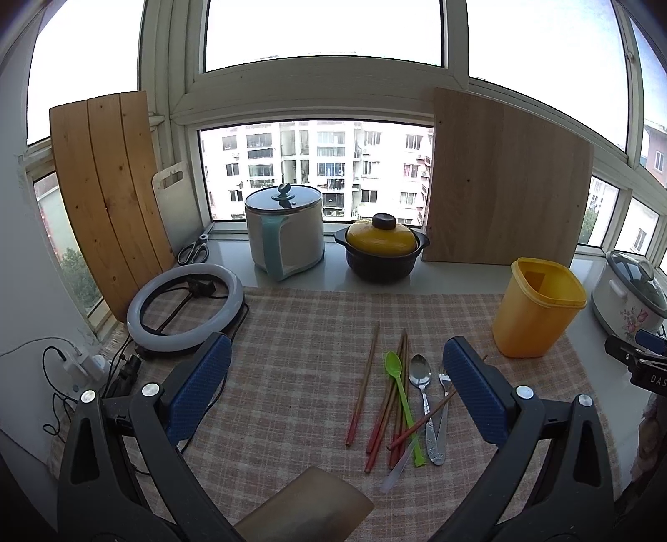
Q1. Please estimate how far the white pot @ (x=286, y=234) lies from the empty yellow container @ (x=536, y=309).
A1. 17 inches.

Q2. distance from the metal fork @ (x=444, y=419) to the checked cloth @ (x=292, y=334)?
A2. 10 inches.

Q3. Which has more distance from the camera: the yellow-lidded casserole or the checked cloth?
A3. The yellow-lidded casserole.

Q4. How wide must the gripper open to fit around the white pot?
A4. 6 inches.

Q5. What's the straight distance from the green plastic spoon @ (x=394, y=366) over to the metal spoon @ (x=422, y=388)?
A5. 2 inches.

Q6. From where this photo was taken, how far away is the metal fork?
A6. 11 inches.

